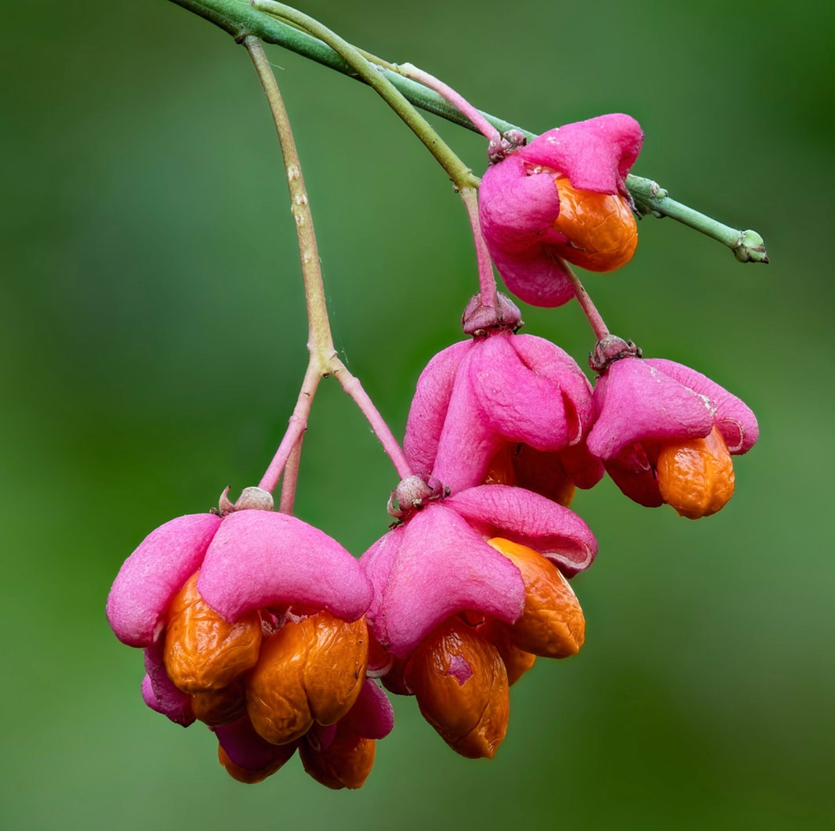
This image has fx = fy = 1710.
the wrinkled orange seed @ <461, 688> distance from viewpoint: 9 centimetres
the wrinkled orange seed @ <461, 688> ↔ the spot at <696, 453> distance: 2 centimetres
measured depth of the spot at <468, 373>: 10 centimetres
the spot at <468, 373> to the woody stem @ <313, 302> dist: 1 centimetre
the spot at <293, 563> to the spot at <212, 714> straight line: 1 centimetre
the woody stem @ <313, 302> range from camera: 10 centimetres
